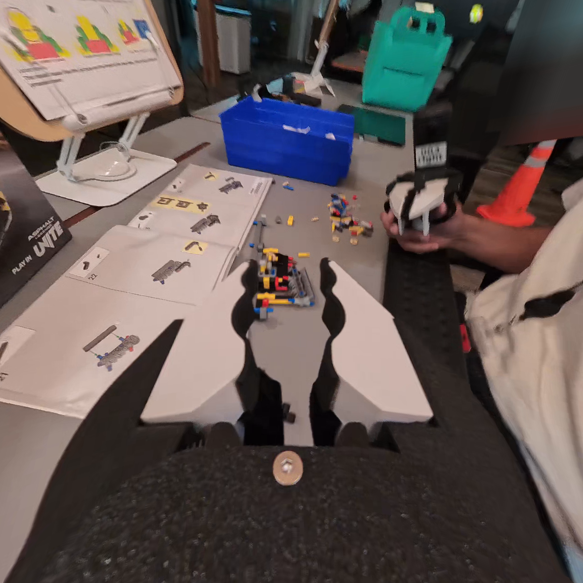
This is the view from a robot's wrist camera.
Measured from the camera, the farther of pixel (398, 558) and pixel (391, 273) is pixel (391, 273).
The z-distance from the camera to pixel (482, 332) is 35.6 cm.
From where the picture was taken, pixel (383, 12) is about 420.8 cm away.
